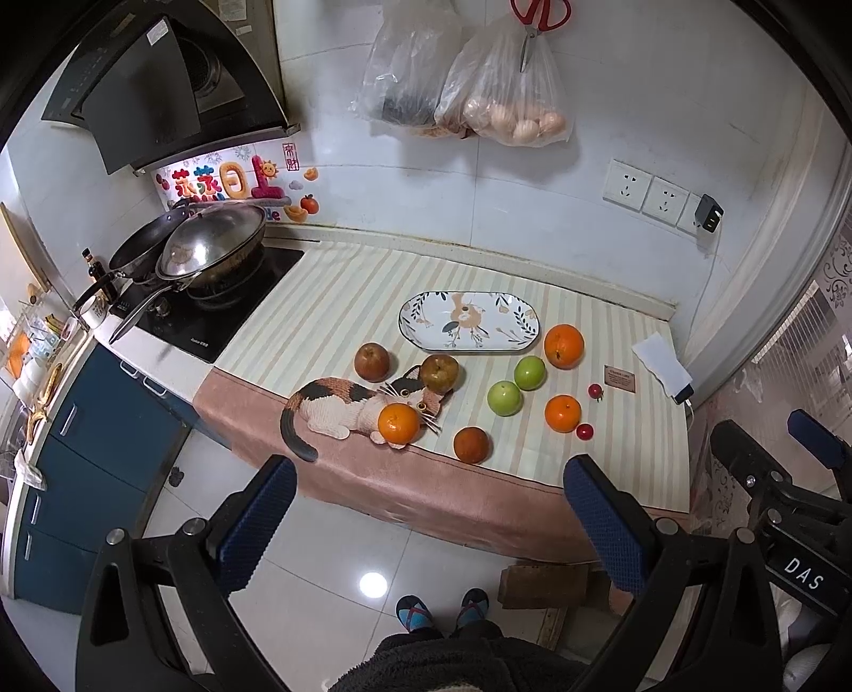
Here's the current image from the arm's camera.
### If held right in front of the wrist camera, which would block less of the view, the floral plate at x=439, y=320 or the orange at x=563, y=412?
the orange

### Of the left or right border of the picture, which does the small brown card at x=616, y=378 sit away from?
left

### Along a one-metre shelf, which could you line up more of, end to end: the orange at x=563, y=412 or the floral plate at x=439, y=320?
the orange

